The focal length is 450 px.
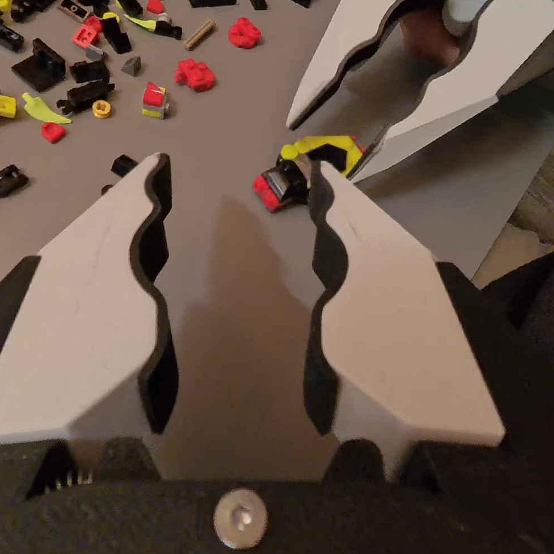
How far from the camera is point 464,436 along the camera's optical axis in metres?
0.068

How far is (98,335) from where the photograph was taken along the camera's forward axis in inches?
3.04

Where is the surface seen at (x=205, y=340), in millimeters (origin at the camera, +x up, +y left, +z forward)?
(-23, 28, 178)

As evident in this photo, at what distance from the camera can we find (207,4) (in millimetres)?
234

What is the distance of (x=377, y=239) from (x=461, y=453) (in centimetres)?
4.7

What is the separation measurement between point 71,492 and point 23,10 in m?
0.218

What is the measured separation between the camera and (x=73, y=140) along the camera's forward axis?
0.182 metres

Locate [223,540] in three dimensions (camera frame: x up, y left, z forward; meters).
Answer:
(-0.028, 0.006, 0.053)

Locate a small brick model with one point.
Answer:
[299,167]

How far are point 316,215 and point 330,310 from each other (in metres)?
0.052

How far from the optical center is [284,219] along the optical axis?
0.209 metres

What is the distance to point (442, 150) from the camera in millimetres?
266

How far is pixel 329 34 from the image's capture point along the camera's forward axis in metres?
0.176

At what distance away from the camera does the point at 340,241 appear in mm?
101
